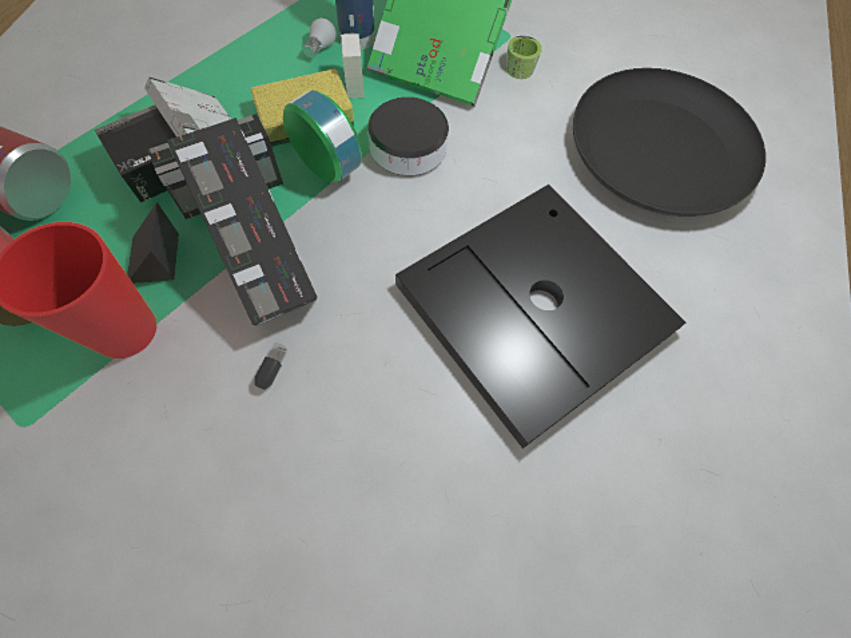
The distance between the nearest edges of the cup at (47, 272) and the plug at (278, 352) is 10 centimeters.
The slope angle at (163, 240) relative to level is 90°.
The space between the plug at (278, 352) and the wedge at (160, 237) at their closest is 12 centimeters.
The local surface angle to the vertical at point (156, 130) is 90°.
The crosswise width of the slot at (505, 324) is 5 centimeters.
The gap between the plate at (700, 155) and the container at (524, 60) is 7 centimeters.
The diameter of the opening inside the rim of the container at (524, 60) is 3 centimeters.
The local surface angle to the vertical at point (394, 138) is 90°.
